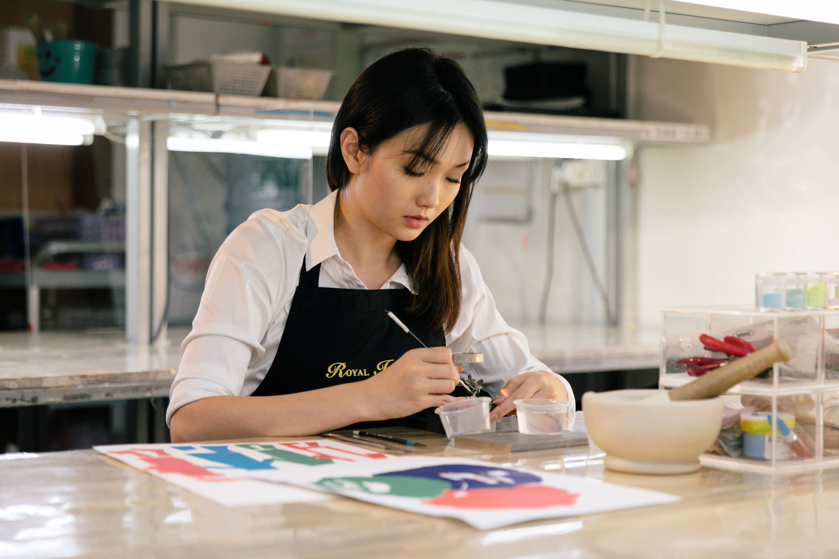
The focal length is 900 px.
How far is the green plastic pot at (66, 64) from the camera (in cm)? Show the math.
Edges: (38, 62), (95, 62)
True span ≈ 19.4 cm
Apparent span = 95 - 38 = 57 px
Distance from the camera = focal length × true span / apparent span = 900 × 19.4 / 57 = 306.3 cm
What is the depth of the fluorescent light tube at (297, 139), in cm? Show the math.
Edges: (256, 137), (329, 143)
True span ≈ 25.7 cm
Apparent span = √((329 - 256)² + (143 - 137)²) = 73 px
Distance from the camera = focal length × true span / apparent span = 900 × 25.7 / 73 = 316.8 cm
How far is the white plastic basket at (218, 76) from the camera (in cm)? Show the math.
Edges: (165, 73), (266, 80)
True span ≈ 35.1 cm
Apparent span = √((266 - 165)² + (80 - 73)²) = 101 px
Distance from the camera = focal length × true span / apparent span = 900 × 35.1 / 101 = 312.8 cm
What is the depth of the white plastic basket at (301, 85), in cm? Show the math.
Edges: (266, 81), (328, 84)
True span ≈ 22.3 cm
Apparent span = √((328 - 266)² + (84 - 81)²) = 62 px
Distance from the camera = focal length × true span / apparent span = 900 × 22.3 / 62 = 323.7 cm
